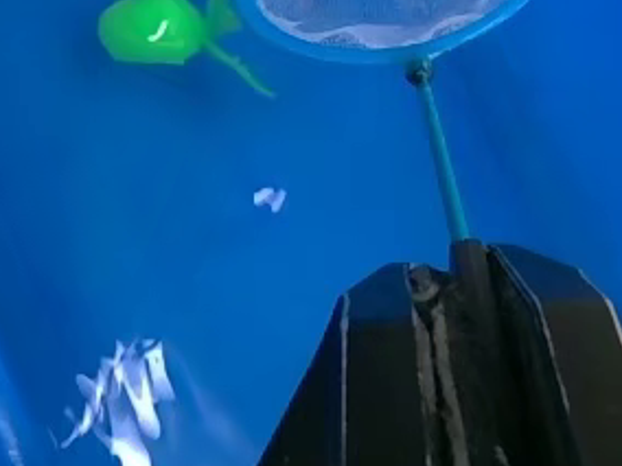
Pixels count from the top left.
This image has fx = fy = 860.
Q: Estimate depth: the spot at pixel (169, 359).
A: That's 189 mm.
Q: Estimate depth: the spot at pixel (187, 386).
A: That's 188 mm.
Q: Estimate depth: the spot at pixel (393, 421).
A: That's 64 mm.
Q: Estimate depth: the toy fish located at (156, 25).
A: That's 201 mm.
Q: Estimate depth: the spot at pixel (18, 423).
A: That's 115 mm.
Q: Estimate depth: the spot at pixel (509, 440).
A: That's 67 mm.
